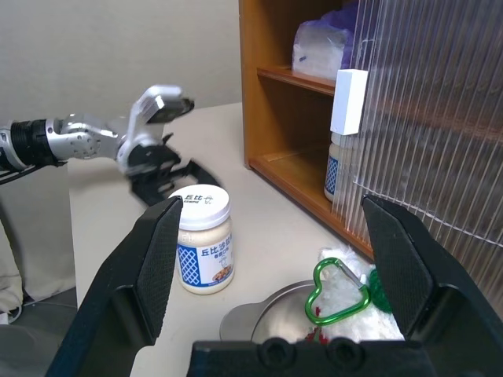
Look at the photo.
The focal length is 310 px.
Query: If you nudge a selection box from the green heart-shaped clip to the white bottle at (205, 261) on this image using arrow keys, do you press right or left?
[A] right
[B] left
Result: B
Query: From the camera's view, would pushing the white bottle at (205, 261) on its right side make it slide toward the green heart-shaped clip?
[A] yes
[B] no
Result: B
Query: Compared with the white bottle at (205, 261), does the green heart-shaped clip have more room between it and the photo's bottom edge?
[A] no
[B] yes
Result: A
